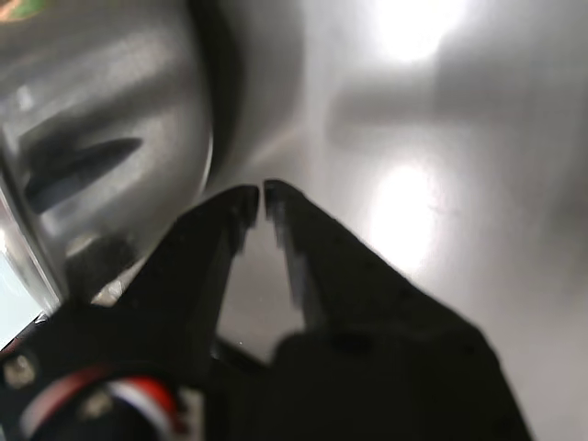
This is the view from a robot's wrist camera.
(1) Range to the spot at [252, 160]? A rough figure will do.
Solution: ~17 centimetres
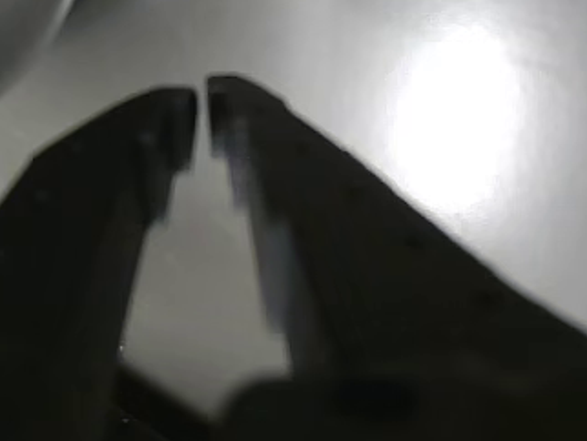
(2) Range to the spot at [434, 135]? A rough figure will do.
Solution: ~15 centimetres
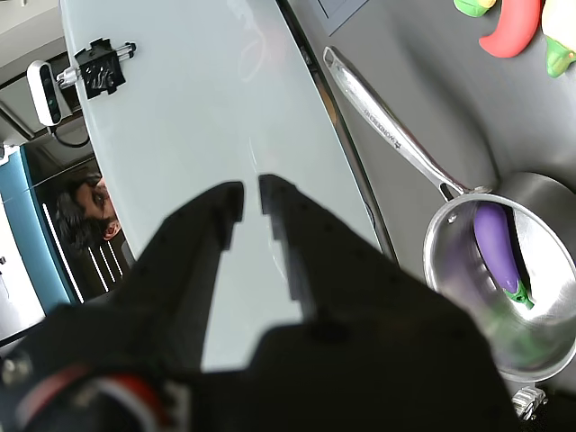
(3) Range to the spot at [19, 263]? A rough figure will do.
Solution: ~304 centimetres
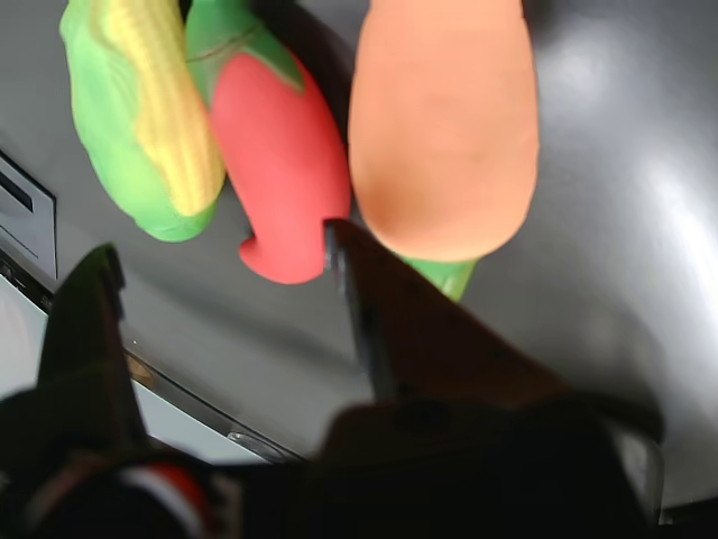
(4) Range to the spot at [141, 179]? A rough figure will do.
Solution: ~15 centimetres
